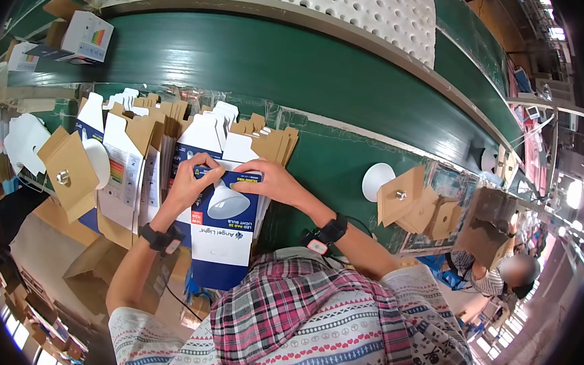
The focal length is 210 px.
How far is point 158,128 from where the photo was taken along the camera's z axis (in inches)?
13.50

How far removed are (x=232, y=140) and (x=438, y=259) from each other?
5.250ft

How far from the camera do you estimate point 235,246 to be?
38.7 centimetres

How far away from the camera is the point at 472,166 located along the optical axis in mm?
691

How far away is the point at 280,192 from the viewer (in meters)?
0.36

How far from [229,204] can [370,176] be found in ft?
1.25

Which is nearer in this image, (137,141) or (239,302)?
(239,302)

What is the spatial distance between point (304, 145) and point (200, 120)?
10.14 inches

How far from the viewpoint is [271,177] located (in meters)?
0.36

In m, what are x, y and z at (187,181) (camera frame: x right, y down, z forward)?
(-0.176, 0.000, 0.323)

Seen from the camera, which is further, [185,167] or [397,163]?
[397,163]

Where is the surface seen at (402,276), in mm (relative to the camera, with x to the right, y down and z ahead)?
(183, 157, 284)

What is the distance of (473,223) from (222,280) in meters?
1.19

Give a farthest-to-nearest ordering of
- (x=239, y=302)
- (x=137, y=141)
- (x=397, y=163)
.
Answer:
(x=397, y=163) > (x=137, y=141) > (x=239, y=302)

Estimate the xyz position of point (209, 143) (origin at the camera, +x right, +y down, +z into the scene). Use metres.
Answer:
(-0.185, -0.087, 0.438)

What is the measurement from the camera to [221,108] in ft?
1.43

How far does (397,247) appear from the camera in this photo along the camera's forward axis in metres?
0.69

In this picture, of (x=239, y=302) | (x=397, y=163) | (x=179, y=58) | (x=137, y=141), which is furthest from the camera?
(x=397, y=163)

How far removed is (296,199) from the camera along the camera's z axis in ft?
1.19

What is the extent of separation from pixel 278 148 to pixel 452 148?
68.8 centimetres

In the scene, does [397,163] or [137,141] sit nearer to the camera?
[137,141]

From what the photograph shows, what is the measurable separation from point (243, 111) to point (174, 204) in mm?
264

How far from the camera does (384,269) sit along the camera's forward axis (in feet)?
1.09
